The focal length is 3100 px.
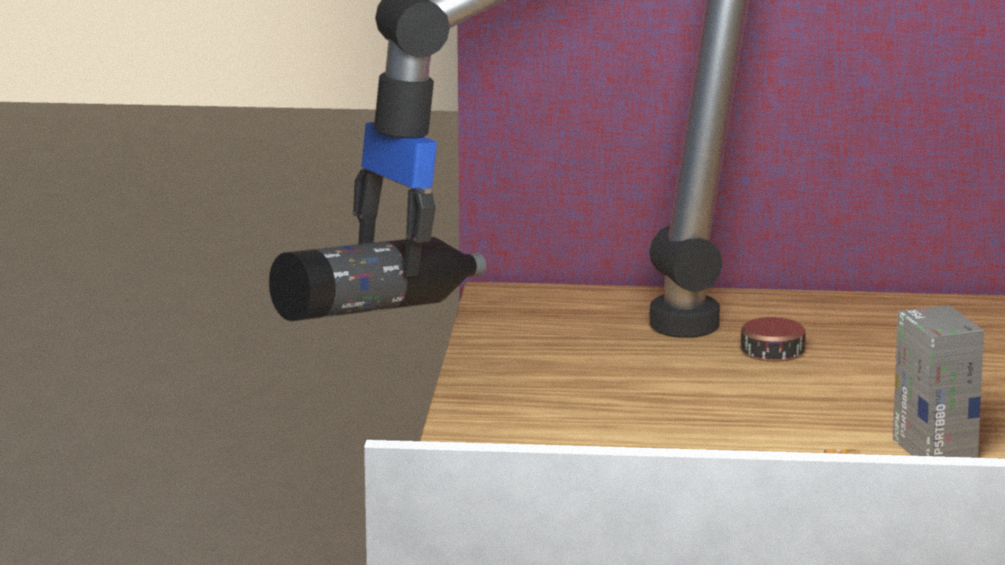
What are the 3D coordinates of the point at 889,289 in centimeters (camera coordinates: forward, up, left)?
(434.4, -1.0, -54.3)

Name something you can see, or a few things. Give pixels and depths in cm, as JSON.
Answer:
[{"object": "bottle", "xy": [365, 278], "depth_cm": 393.1}]

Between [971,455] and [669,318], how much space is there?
55.5cm

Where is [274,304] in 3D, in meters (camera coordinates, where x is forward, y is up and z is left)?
(3.937, -0.027, 0.290)

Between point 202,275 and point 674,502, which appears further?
point 202,275

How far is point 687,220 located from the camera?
13.536 ft

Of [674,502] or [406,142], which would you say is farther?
[406,142]

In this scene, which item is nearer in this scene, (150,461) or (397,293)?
(397,293)

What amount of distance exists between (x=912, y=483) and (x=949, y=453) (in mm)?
428

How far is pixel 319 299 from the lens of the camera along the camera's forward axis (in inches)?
153.14

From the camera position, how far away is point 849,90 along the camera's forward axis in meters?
4.254

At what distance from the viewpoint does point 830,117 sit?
426.9 cm

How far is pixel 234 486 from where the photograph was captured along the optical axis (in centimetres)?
601.6

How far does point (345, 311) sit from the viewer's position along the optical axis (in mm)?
3940

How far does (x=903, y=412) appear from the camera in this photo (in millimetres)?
3777

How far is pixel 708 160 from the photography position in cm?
410.3

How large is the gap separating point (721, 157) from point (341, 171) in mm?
3905

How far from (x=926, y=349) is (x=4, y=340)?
3.479m
